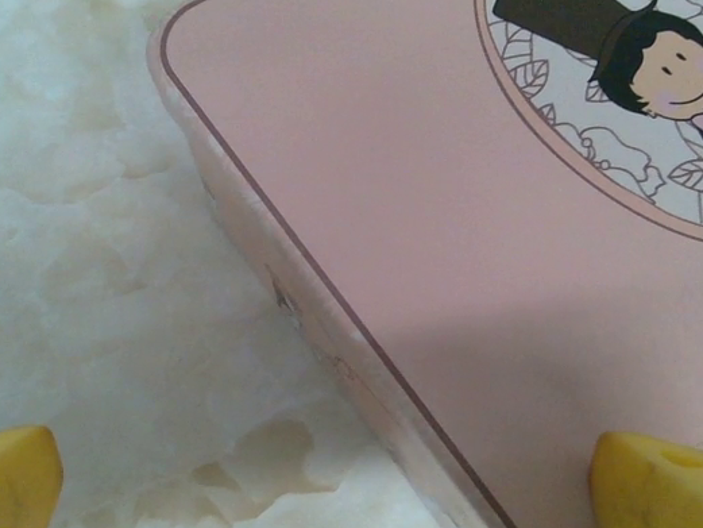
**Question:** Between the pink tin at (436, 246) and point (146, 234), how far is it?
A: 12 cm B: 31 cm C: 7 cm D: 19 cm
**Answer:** A: 12 cm

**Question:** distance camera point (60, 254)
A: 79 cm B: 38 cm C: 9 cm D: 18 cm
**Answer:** D: 18 cm

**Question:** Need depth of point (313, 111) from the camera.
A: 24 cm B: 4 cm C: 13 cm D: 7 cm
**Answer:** C: 13 cm

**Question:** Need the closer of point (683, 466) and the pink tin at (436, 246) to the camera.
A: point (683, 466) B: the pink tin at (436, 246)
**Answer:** A: point (683, 466)

